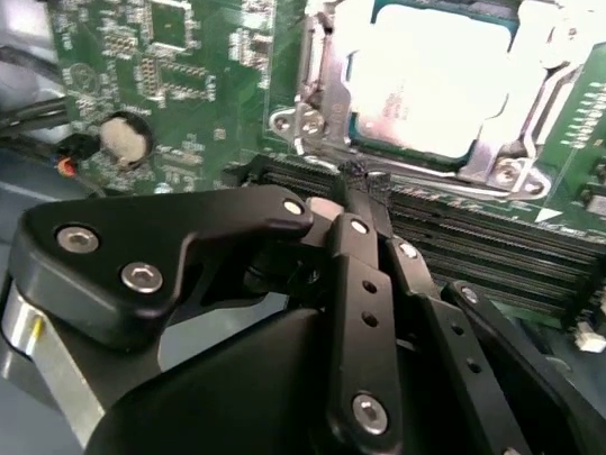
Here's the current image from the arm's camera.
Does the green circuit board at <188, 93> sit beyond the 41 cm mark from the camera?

no

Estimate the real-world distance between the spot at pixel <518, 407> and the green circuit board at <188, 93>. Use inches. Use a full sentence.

A string stretched from the spot at pixel <518, 407> to the green circuit board at <188, 93> would measure 5.9 in.

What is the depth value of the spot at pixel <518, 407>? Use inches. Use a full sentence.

The camera is separated from the spot at pixel <518, 407> by 3.7 in.

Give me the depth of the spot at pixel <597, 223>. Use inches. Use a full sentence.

In this image, the depth of the spot at pixel <597, 223> is roughly 6.1 in.

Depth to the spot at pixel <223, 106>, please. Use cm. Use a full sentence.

From where the picture was taken, the spot at pixel <223, 106> is about 17.1 cm away.

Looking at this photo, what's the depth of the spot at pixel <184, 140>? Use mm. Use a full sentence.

The z-distance from the camera to the spot at pixel <184, 140> is 186 mm.

